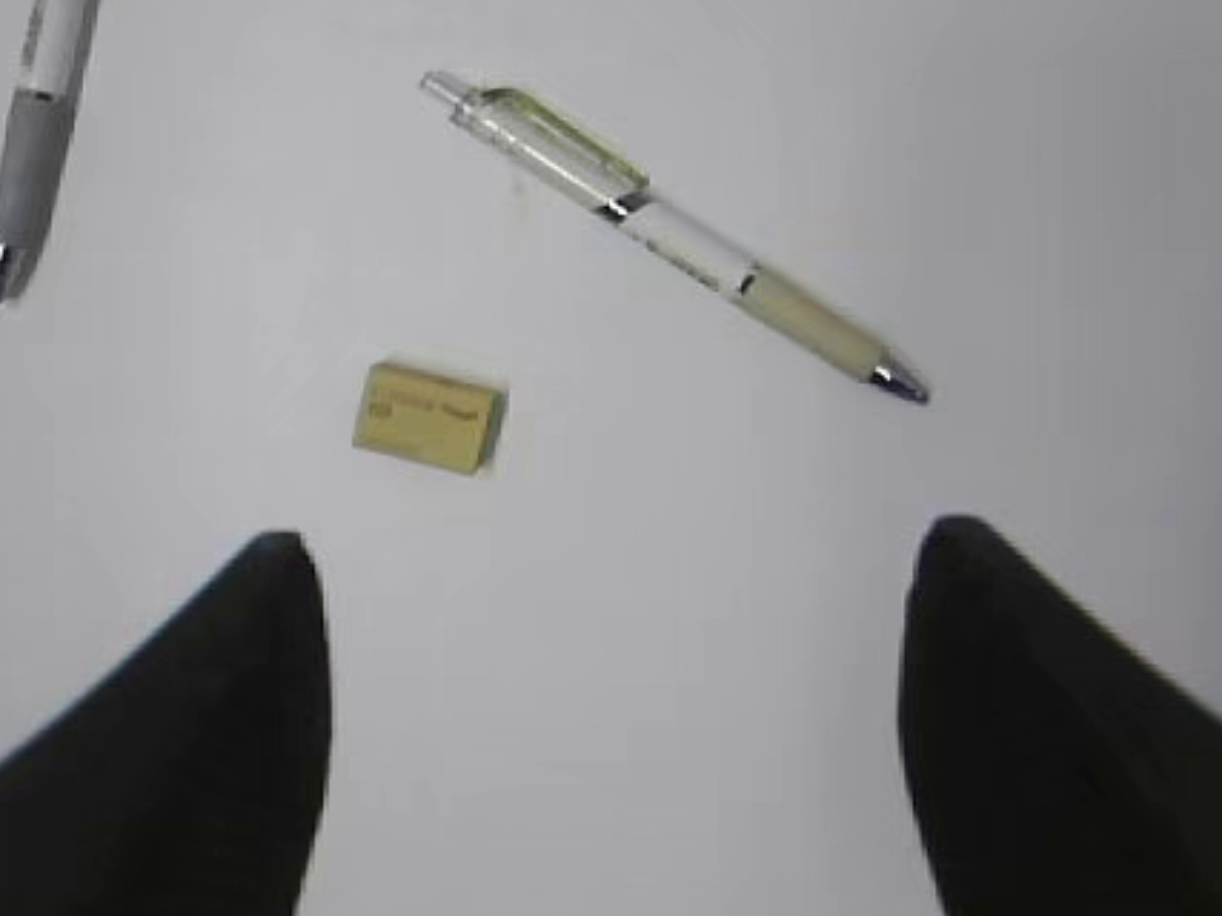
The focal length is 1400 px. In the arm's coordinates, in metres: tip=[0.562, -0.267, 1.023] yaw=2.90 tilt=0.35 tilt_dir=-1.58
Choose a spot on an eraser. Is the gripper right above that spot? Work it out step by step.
Eraser: pixel (419, 416)
Going straight down, the gripper lands at: (677, 355)
Offset right in the image ≈ -0.064 m
Offset up in the image ≈ -0.014 m
Image right, in the arm's axes = (cos(yaw), sin(yaw)) = (cos(2.90), sin(2.90)) = (-0.971, 0.239)
Image up, in the arm's axes = (-sin(yaw), cos(yaw)) = (-0.239, -0.971)
Move = offset right × image right + offset up × image up = -0.064 × (-0.971, 0.239) + (-0.014) × (-0.239, -0.971) = (0.065, -0.002) m
Target = tip + move = (0.562, -0.267) + (0.065, -0.002) = (0.627, -0.269) m
Length of the move = √(0.065² + (-0.002)²) = 0.065 m
Lined up (within 0.02 m)? 0.065 ≥ 0.02, so no
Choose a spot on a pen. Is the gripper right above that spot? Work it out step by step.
Pen: pixel (507, 118)
Going straight down, the gripper lands at: (677, 355)
Offset right in the image ≈ -0.041 m
Offset up in the image ≈ 0.059 m
Image right, in the arm's axes = (cos(yaw), sin(yaw)) = (cos(2.90), sin(2.90)) = (-0.971, 0.239)
Image up, in the arm's axes = (-sin(yaw), cos(yaw)) = (-0.239, -0.971)
Move = offset right × image right + offset up × image up = -0.041 × (-0.971, 0.239) + 0.059 × (-0.239, -0.971) = (0.026, -0.067) m
Target = tip + move = (0.562, -0.267) + (0.026, -0.067) = (0.588, -0.334) m
Length of the move = √(0.026² + (-0.067)²) = 0.072 m
Lined up (within 0.02 m)? 0.072 ≥ 0.02, so no
